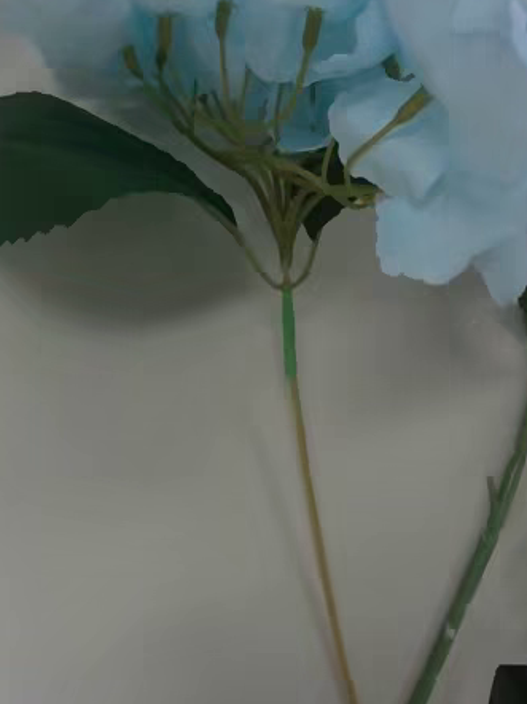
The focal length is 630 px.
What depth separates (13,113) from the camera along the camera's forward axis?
0.197m

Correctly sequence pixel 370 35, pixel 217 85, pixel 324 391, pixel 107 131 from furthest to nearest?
pixel 324 391, pixel 107 131, pixel 217 85, pixel 370 35

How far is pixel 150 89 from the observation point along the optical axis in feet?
0.636

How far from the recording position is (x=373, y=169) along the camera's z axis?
0.156 meters

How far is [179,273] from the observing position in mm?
228

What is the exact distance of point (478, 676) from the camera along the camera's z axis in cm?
26.0

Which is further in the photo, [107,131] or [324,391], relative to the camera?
[324,391]

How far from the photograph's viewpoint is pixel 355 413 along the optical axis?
0.247 m

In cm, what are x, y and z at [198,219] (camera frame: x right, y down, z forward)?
(-2.4, -4.9, 23.1)

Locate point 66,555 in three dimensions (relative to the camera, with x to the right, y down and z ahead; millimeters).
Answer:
(-69, 71, 211)

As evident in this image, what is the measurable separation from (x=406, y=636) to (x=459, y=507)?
5.6cm

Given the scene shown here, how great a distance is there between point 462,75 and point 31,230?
10.8cm

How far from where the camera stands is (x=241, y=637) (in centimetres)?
22.9

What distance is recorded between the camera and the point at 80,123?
0.204 metres

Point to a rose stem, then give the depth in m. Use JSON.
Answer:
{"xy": [481, 566], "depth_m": 0.260}

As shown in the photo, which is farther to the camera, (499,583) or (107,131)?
(499,583)

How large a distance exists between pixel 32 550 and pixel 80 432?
0.143 feet

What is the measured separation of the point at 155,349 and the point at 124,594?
89 millimetres
